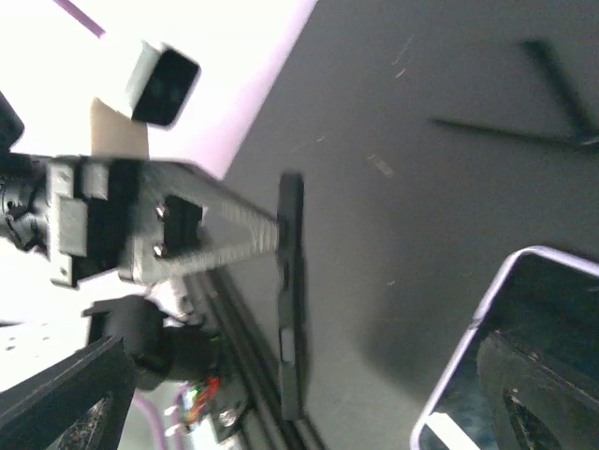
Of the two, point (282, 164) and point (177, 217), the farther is point (282, 164).
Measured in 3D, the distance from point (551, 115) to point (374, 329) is 7.8 inches.
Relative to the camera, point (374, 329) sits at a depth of 11.7 inches.
